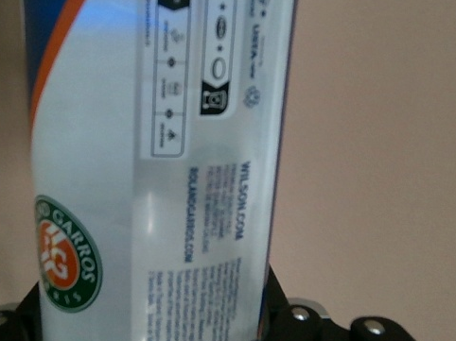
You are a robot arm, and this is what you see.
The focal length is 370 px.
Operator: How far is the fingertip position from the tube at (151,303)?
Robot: 74 mm.
